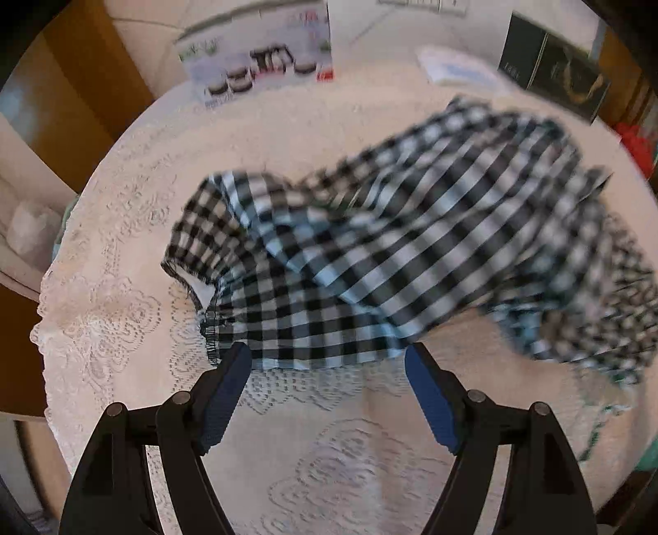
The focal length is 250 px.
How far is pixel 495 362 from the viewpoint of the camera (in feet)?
0.487

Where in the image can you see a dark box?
[554,74]

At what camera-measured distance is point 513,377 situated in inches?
5.60

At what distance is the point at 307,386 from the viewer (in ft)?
0.528

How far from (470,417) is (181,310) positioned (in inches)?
8.37

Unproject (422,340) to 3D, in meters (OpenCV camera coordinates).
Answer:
(0.064, 0.042, 0.161)

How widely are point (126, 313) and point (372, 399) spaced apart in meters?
0.241

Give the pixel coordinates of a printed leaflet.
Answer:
(263,62)

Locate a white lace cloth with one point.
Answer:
(123, 329)

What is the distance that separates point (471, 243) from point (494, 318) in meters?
0.079

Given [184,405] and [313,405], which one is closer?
[184,405]

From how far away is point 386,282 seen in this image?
0.423ft

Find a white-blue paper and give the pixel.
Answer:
(460, 70)

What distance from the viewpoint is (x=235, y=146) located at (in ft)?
0.817

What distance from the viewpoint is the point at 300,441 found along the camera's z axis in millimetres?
147

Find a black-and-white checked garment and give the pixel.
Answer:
[369,255]

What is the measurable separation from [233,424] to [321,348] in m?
0.093

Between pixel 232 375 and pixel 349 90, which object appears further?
pixel 349 90

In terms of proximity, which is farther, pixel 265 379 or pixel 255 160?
pixel 255 160

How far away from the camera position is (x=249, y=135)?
25.2 cm

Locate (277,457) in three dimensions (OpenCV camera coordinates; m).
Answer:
(-0.036, 0.127, 0.145)

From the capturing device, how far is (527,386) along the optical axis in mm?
138
